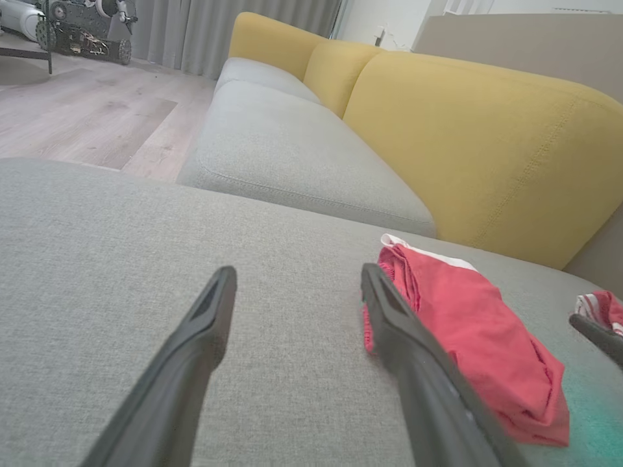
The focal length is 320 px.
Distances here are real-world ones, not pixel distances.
Operator: What distance separates the point at <41, 266> from the point at <195, 26>?
Robot: around 362.8 centimetres
Operator: Distance from camera to the point at <285, 263>: does it exceed 56 centimetres?
Robot: no
Operator: delta depth the point at <195, 26> vs the point at <242, 312>?
Robot: around 283.0 centimetres
Operator: If I'm looking through this camera, how far away is the point at <280, 55>?
Robot: around 256.4 centimetres
Operator: From this vantage point, how far off is the point at <535, 189>?
Robot: around 62.7 centimetres
Operator: Tell me which of the point at <41, 266> and the point at <541, 114> sits nearer to the lens.
Robot: the point at <41, 266>
